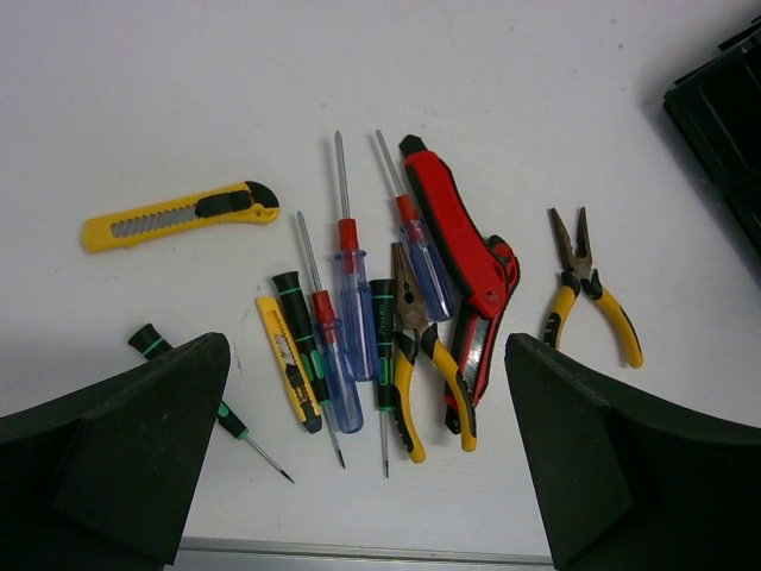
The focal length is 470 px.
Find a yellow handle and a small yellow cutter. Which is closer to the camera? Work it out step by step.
Yellow handle: at (609, 306), depth ~ 40.9 cm
Small yellow cutter: at (246, 201), depth ~ 32.0 cm
Comparison: 32.0 < 40.9
Answer: small yellow cutter
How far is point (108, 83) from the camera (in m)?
0.313
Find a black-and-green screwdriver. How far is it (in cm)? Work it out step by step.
Pixel: (287, 282)
Endpoints: (284, 274), (334, 449)
Apparent span = sqrt((334 - 284)**2 + (449 - 274)**2) = 182 px
True span ~ 12.9 cm
Depth = focal length * true span / apparent span = 470 * 12.9 / 182 = 33.3 cm
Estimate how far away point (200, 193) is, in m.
0.315
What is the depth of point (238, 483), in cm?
30.9
